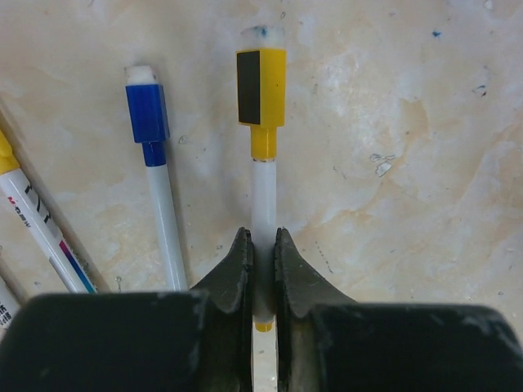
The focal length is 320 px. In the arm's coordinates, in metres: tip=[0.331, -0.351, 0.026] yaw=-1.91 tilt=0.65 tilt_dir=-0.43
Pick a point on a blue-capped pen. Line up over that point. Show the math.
Blue-capped pen: at (148, 114)
Going straight down, the gripper lands at: (266, 230)
Offset right in the image ≈ -0.048 m
Offset up in the image ≈ 0.055 m
Image right, in the arm's axes = (cos(yaw), sin(yaw)) = (cos(-1.91), sin(-1.91)) = (-0.333, -0.943)
Image up, in the arm's axes = (-sin(yaw), cos(yaw)) = (0.943, -0.333)
Move = offset right × image right + offset up × image up = -0.048 × (-0.333, -0.943) + 0.055 × (0.943, -0.333) = (0.068, 0.027) m
Target = tip + move = (0.331, -0.351) + (0.068, 0.027) = (0.399, -0.324) m
Length of the move = √(0.068² + 0.027²) = 0.073 m
Lined up already (within 0.02 m)? 0.073 ≥ 0.02, so no
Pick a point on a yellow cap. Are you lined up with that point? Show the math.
Yellow cap: at (261, 86)
Going straight down, the gripper lands at: (266, 230)
Offset right in the image ≈ -0.003 m
Offset up in the image ≈ 0.063 m
Image right, in the arm's axes = (cos(yaw), sin(yaw)) = (cos(-1.91), sin(-1.91)) = (-0.333, -0.943)
Image up, in the arm's axes = (-sin(yaw), cos(yaw)) = (0.943, -0.333)
Move = offset right × image right + offset up × image up = -0.003 × (-0.333, -0.943) + 0.063 × (0.943, -0.333) = (0.060, -0.018) m
Target = tip + move = (0.331, -0.351) + (0.060, -0.018) = (0.391, -0.369) m
Length of the move = √(0.060² + (-0.018)²) = 0.063 m
Lined up (within 0.02 m)? 0.063 ≥ 0.02, so no
